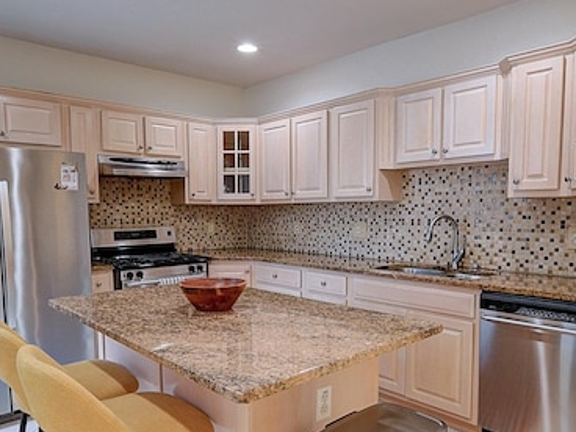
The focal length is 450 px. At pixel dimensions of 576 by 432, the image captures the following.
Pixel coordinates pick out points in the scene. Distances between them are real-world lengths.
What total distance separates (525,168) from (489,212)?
0.50m

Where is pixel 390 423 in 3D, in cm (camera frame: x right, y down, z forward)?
(31, 63, 131)

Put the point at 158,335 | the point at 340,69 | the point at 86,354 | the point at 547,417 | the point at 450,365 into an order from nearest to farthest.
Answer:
the point at 158,335
the point at 547,417
the point at 450,365
the point at 86,354
the point at 340,69

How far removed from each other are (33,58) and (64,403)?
338 cm

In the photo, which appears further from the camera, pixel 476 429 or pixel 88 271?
pixel 88 271

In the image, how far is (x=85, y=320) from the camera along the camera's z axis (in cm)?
176

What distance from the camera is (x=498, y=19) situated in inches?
117

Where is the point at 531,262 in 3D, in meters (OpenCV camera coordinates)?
(1.53, 0.30, 2.76)

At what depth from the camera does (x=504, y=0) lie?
2864 millimetres

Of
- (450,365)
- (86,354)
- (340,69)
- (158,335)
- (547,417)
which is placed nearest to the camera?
(158,335)

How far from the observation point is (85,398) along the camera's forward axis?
41.6 inches

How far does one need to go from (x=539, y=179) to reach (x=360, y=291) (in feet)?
4.28

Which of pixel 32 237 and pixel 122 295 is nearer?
pixel 122 295

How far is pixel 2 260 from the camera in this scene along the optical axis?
282 cm

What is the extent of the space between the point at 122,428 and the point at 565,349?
2.03m

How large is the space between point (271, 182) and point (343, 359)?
3072 mm

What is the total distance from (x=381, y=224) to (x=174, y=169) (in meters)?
1.83

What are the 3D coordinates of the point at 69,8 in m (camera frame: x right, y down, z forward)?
(-1.38, -1.30, 3.00)

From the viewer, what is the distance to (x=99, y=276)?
331 cm

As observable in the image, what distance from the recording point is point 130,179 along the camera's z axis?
4118mm

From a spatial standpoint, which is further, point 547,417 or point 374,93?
point 374,93

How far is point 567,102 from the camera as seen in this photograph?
238 cm

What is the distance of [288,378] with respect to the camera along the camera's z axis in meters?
1.08
